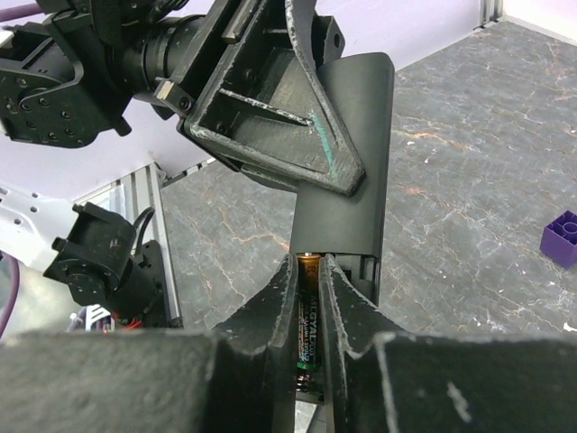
(1) If I'm looking through this camera, how far away is point (451,211)?
Solution: Approximately 456 mm
(2) whether point (393,19) is farther from the viewer than point (291,98)
Reply YES or NO.
Solution: YES
(3) camera to point (378,313) distance pls
Solution: Approximately 88 mm
(4) Out of point (226,45) and point (394,134), which is closer in?
Solution: Point (226,45)
(5) depth of point (334,103)
Solution: Approximately 173 mm
(6) Calculate the distance from point (226,45) to point (394,134).
Solution: Approximately 431 mm
